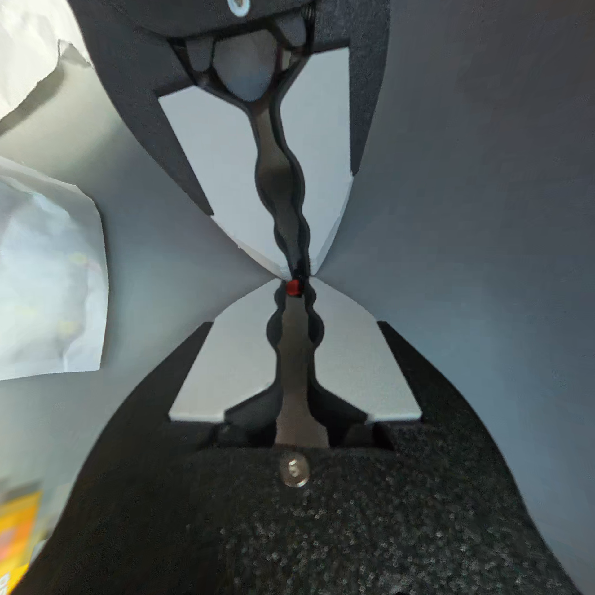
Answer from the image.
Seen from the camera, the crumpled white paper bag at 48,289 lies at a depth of 0.134 m.
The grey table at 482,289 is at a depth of 0.133 m.
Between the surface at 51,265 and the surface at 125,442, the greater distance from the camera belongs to the surface at 51,265.
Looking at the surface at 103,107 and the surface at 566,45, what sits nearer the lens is the surface at 566,45.
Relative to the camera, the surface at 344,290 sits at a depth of 0.145 m.
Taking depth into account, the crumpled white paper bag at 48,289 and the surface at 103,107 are 0.159 m apart.
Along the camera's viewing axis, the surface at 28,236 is 0.129 m out.
